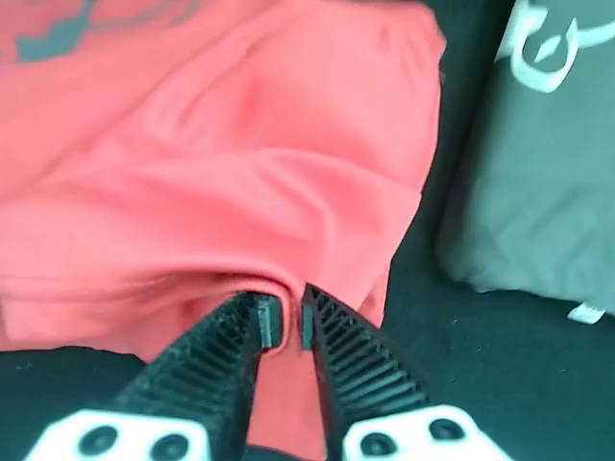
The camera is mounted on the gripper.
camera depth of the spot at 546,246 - 8.1 in
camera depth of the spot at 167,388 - 3.4 in
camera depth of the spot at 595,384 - 10.3 in
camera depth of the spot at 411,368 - 3.7 in
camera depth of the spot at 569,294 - 8.5 in
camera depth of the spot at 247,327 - 4.4 in
